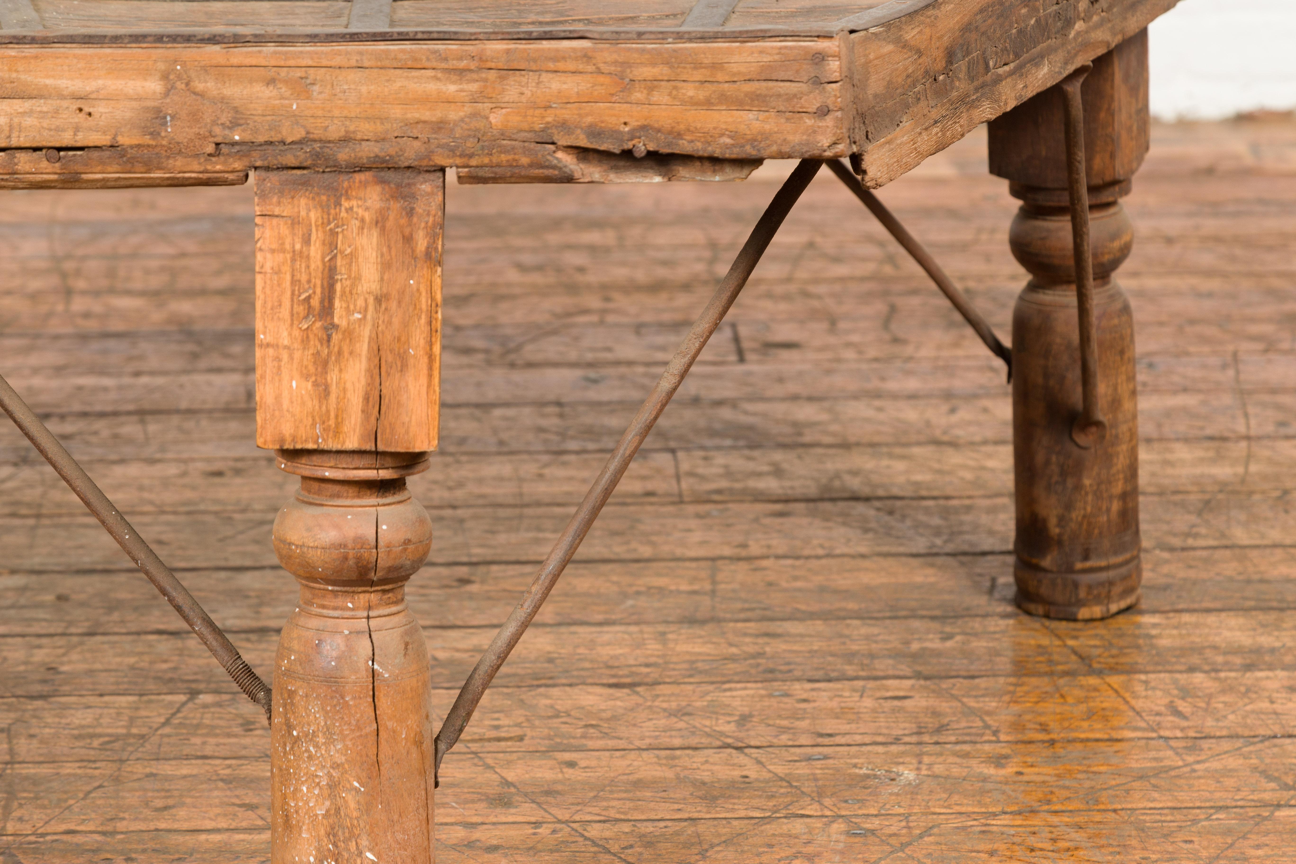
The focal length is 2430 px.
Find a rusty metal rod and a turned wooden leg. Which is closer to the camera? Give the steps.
Rusty metal rod: at (621, 455), depth ≈ 117.8 cm
Turned wooden leg: at (1047, 348), depth ≈ 156.1 cm
Compare the depths: 117.8 < 156.1
Answer: rusty metal rod
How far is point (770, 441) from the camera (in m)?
2.002
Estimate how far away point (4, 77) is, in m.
1.079
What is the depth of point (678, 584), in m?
1.674
